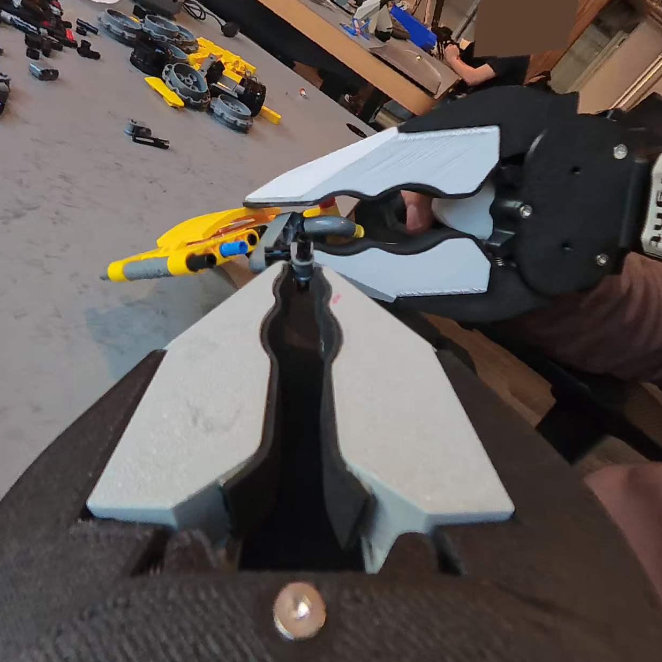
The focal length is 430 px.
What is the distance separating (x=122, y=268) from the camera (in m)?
0.15

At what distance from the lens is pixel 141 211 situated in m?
0.22

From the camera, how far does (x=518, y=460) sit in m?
0.07

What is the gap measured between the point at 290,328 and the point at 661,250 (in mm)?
154

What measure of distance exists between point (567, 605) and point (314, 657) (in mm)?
33

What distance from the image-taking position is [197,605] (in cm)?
5.1

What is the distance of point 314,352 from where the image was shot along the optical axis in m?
0.21

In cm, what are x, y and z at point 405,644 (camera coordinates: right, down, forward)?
(0.8, 3.4, 5.0)

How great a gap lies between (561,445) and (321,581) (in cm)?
47.4

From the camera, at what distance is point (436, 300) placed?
0.614 ft

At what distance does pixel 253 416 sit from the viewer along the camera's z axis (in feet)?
0.26

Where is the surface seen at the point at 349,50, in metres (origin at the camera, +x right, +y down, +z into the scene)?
(0.022, -0.404, 0.595)

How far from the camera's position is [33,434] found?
12.4cm

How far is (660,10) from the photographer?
5.05m

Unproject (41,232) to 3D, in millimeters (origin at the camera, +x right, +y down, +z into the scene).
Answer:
(-124, -43, 172)
